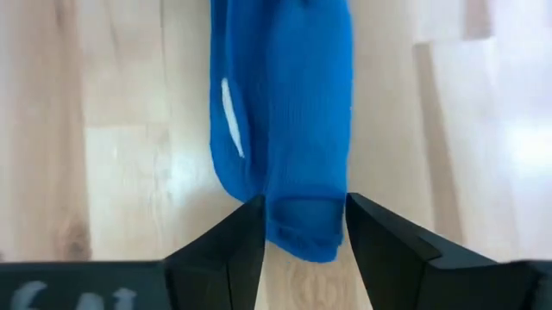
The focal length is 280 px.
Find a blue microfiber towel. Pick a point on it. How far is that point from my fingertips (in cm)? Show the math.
Where the fingertips would meet: pixel (304, 206), depth ≈ 11.0 cm
Blue microfiber towel: pixel (282, 39), depth ≈ 12.0 cm
Ahead = object depth − fingertip depth = 12.0 − 11.0 = 1.0 cm
Right of the fingertips ≈ -0.8 cm
Down from the fingertips ≈ -7.0 cm
Straight-line distance = √(ahead² + right² + down²) = √(1.0² + (-0.8)² + (-7.0)²) = 7.1 cm
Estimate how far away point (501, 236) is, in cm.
14.1
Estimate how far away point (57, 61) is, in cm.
14.5
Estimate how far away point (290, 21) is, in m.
0.119
